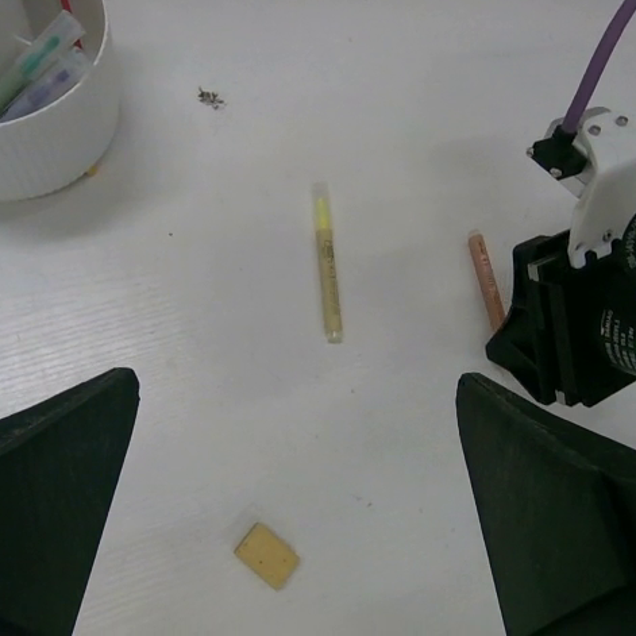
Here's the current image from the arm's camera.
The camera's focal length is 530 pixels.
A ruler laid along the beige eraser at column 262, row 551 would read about 33 millimetres.
